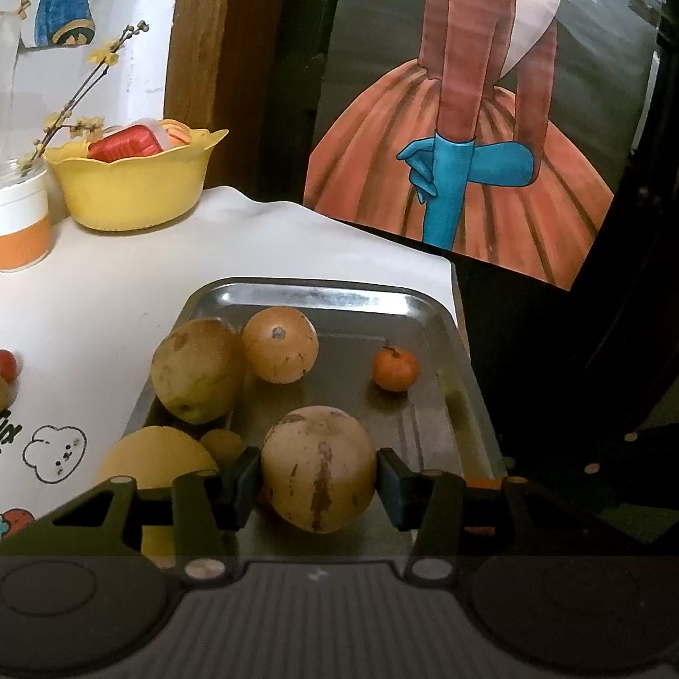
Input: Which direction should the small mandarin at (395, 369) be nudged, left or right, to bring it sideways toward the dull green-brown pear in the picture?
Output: Left
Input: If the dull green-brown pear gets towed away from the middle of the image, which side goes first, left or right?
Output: Left
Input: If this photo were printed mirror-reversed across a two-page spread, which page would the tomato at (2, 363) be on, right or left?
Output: Right
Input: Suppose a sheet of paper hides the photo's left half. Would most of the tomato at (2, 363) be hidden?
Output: Yes
